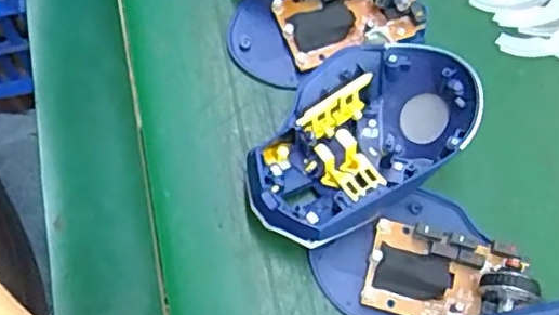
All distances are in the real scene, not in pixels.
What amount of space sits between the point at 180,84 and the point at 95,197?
77mm

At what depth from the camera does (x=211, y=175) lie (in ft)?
1.106

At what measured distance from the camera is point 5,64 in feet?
2.013

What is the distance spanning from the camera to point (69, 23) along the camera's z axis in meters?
0.357

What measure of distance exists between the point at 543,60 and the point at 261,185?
184 millimetres

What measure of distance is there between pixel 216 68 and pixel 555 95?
188mm

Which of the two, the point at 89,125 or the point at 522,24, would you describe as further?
the point at 522,24

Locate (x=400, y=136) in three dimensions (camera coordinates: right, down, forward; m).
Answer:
(0.063, -0.010, 0.343)

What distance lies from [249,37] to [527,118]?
15.9cm

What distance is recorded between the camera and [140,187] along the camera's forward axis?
33.2cm

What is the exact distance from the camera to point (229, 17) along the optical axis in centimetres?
37.3

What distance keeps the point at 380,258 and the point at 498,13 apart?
165 mm

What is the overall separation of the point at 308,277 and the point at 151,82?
0.134 metres

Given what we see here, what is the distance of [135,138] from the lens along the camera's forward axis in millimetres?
341

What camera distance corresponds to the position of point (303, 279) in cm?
31.9

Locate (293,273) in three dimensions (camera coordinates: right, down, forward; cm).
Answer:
(0.7, 5.8, 32.0)

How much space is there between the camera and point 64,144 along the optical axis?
333mm

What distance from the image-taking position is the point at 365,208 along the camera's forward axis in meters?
0.298

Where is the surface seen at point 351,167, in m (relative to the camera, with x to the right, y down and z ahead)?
(0.037, 0.005, 0.331)
